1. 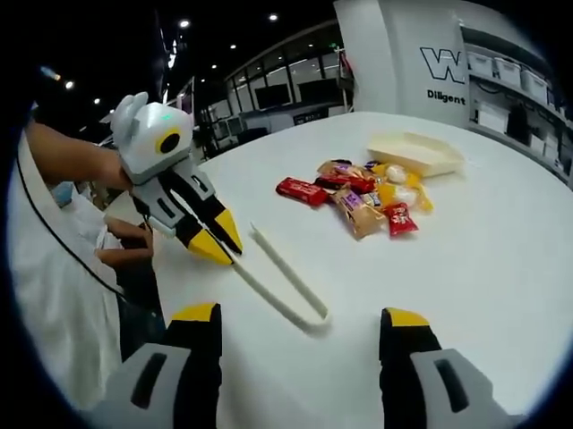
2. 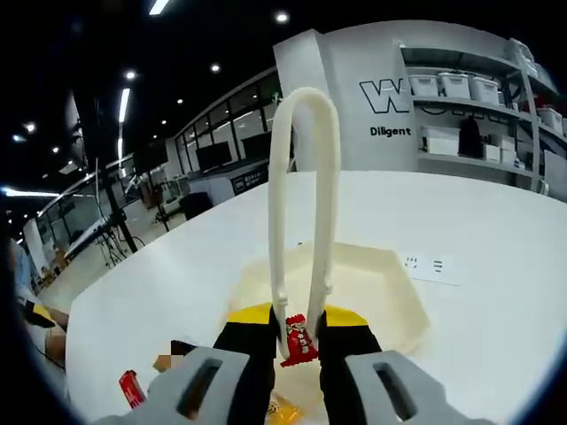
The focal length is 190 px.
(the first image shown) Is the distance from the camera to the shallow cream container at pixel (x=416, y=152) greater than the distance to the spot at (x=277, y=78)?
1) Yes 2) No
2

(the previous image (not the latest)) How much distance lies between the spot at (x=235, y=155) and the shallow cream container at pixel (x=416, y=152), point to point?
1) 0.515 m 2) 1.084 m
1

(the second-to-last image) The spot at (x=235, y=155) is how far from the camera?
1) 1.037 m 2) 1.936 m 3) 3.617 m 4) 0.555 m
4

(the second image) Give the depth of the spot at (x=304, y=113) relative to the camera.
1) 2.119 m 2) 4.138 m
1

